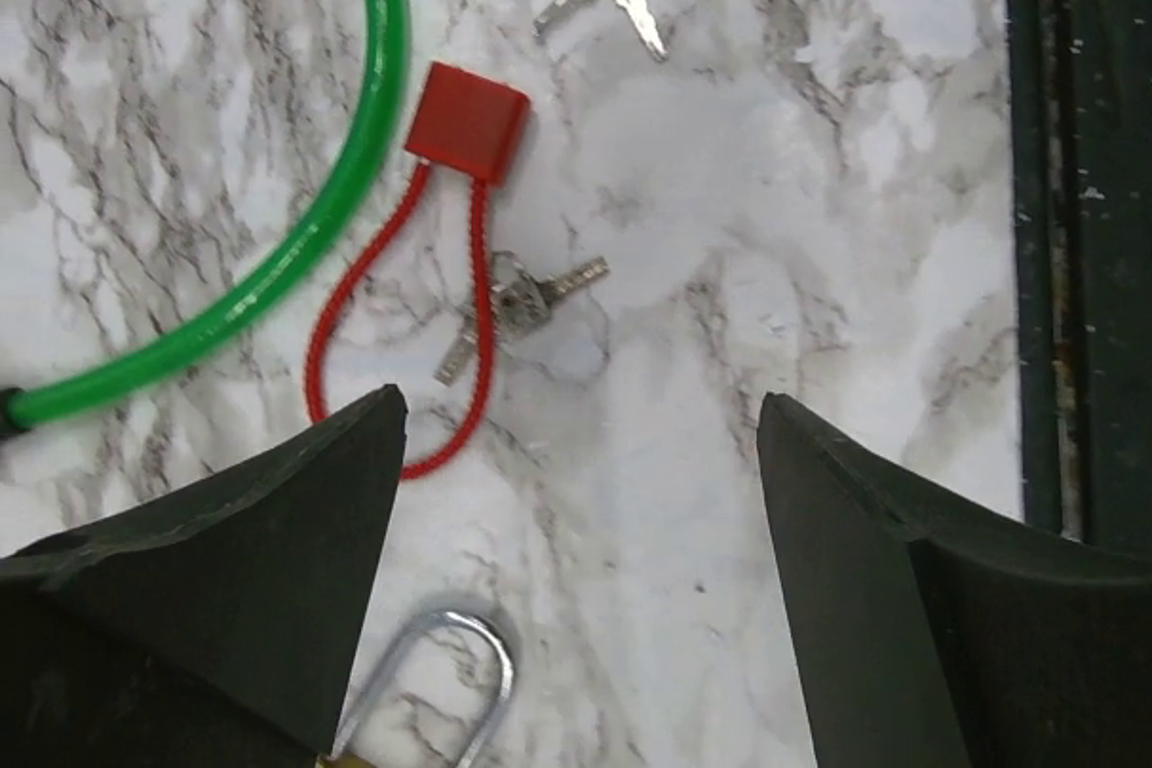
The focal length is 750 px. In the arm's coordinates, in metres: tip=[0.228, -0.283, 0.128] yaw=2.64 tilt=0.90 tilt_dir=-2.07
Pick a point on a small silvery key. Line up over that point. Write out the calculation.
Small silvery key: at (521, 301)
Going straight down, the gripper lands at: (594, 382)
Gap right in the image: about -0.025 m
Gap up in the image: about 0.029 m
Image right, in the arm's axes = (cos(yaw), sin(yaw)) = (cos(2.64), sin(2.64)) = (-0.877, 0.481)
Image up, in the arm's axes = (-sin(yaw), cos(yaw)) = (-0.481, -0.877)
Move = gap right * image right + gap up * image up = -0.025 * (-0.877, 0.481) + 0.029 * (-0.481, -0.877) = (0.008, -0.037) m
Target = tip + move = (0.228, -0.283) + (0.008, -0.037) = (0.236, -0.320) m
Length of the move = sqrt(0.008^2 + (-0.037)^2) = 0.038 m
Lined up before the move (within 0.02 m)? 0.038 >= 0.02, so no
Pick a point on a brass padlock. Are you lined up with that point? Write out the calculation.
Brass padlock: at (432, 620)
Going straight down, the gripper lands at: (594, 382)
Gap right in the image: about -0.057 m
Gap up in the image: about -0.083 m
Image right, in the arm's axes = (cos(yaw), sin(yaw)) = (cos(2.64), sin(2.64)) = (-0.877, 0.481)
Image up, in the arm's axes = (-sin(yaw), cos(yaw)) = (-0.481, -0.877)
Move = gap right * image right + gap up * image up = -0.057 * (-0.877, 0.481) + (-0.083) * (-0.481, -0.877) = (0.090, 0.045) m
Target = tip + move = (0.228, -0.283) + (0.090, 0.045) = (0.318, -0.238) m
Length of the move = sqrt(0.090^2 + 0.045^2) = 0.101 m
Lined up (within 0.02 m)? 0.101 >= 0.02, so no
